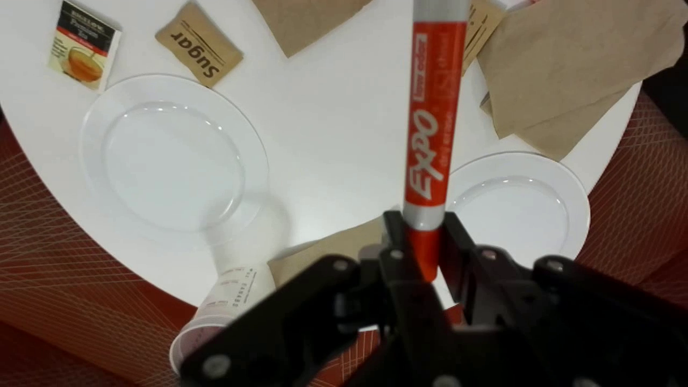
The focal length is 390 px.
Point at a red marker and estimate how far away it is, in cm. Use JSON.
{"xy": [443, 82], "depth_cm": 13.0}
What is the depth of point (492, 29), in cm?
34.0
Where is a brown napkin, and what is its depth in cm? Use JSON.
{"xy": [570, 51], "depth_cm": 34.4}
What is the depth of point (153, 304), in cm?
78.1
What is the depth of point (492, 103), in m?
0.362
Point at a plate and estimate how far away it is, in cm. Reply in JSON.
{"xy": [173, 152], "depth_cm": 38.5}
